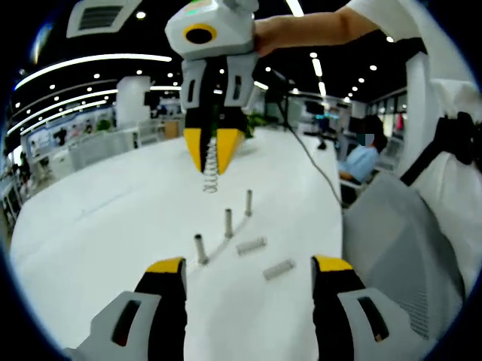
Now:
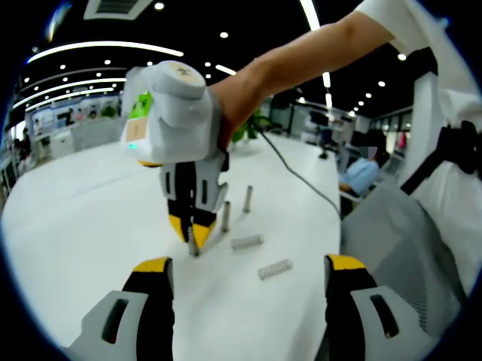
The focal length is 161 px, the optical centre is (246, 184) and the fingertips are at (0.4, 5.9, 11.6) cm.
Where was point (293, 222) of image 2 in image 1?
[294, 219]
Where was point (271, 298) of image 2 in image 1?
[276, 298]
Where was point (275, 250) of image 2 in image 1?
[278, 250]
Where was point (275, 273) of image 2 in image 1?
[280, 273]
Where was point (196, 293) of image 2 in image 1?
[207, 298]
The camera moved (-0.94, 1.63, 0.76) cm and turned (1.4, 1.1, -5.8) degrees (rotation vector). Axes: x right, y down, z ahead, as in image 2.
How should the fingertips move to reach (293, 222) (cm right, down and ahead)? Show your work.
Match in image 1: (294, 219)
Lens distortion: small
Corrected for the turn = (294, 219) rotated by (-1.4, -1.1, 5.8) degrees = (287, 227)
Shift in x = 287 − 293 = -6 px, too small to triangulate
Depth ≈ 32.7 cm
Right of the camera ≈ 10.1 cm
Down from the camera ≈ 8.2 cm
Offset = (right, down, depth) − fingertips = (10.1, 8.2, 32.7) − (0.4, 5.9, 11.6) = (9.7, 2.3, 21.1) cm
Would the fingertips close on that exact spot? no
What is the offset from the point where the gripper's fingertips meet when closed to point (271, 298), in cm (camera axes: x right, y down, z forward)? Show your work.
Match in image 1: (276, 298)
Lens distortion: large, but it has little effect on this depth
Corrected for the turn = (276, 298) rotated by (-1.4, -1.1, 5.8) degrees = (261, 306)
Shift in x = 261 − 271 = -10 px
Pixels from centre = 261 − 246 = 15 px
Depth = (focal length × move right − pixels from centre × move ahead) / shift = (161 × (-0.94) − 15 × 0.76) / (-10) = (-151.34 − 11.4) / (-10) = -162.74 / (-10) = 16.3 cm
Right of the camera ≈ 3.2 cm
Down from the camera ≈ 14.5 cm
Offset = (right, down, depth) − fingertips = (3.2, 14.5, 16.3) − (0.4, 5.9, 11.6) = (2.8, 8.6, 4.7) cm
Would the fingertips close on that exact spot? no
